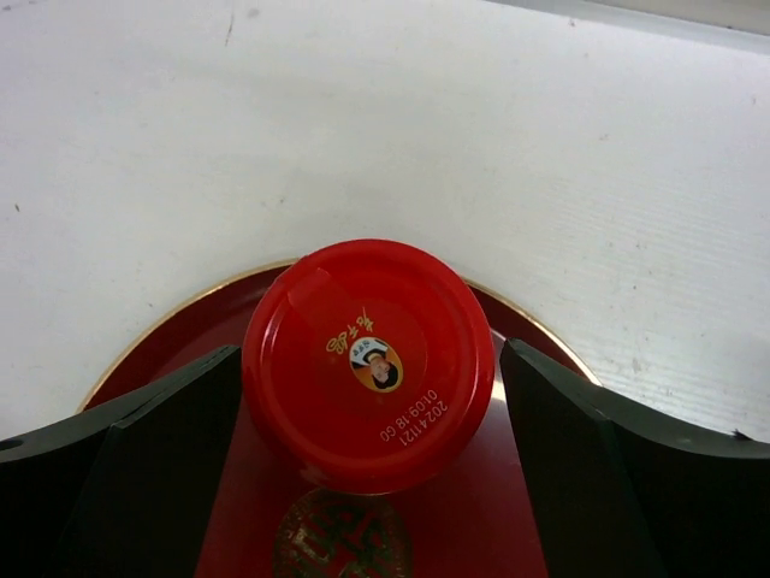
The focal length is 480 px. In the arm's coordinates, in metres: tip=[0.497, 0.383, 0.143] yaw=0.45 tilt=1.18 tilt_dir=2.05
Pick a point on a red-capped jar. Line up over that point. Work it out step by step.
Red-capped jar: at (369, 352)
Where the gripper would land: (371, 354)
Gap right in the picture ≈ 0.003 m
Gap up in the picture ≈ -0.005 m
Picture right, in the arm's axes = (cos(yaw), sin(yaw)) = (cos(0.45), sin(0.45)) = (0.900, 0.435)
Picture up, in the arm's axes = (-sin(yaw), cos(yaw)) = (-0.435, 0.900)
Move = gap right · picture right + gap up · picture up = 0.003 · (0.900, 0.435) + (-0.005) · (-0.435, 0.900) = (0.005, -0.003) m
Goal = tip + move = (0.497, 0.383) + (0.005, -0.003) = (0.502, 0.380) m
Distance to move = √(0.005² + (-0.003)²) = 0.006 m
Lined up already (within 0.02 m)? 0.006 < 0.02, so yes
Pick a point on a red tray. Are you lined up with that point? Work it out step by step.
Red tray: at (463, 524)
Where the gripper would land: (371, 354)
Gap right in the picture ≈ 0.033 m
Gap up in the picture ≈ -0.066 m
Picture right, in the arm's axes = (cos(yaw), sin(yaw)) = (cos(0.45), sin(0.45)) = (0.900, 0.435)
Picture up, in the arm's axes = (-sin(yaw), cos(yaw)) = (-0.435, 0.900)
Move = gap right · picture right + gap up · picture up = 0.033 · (0.900, 0.435) + (-0.066) · (-0.435, 0.900) = (0.058, -0.045) m
Goal = tip + move = (0.497, 0.383) + (0.058, -0.045) = (0.555, 0.338) m
Distance to move = √(0.058² + (-0.045)²) = 0.073 m
Lined up (within 0.02 m)? 0.073 ≥ 0.02, so no
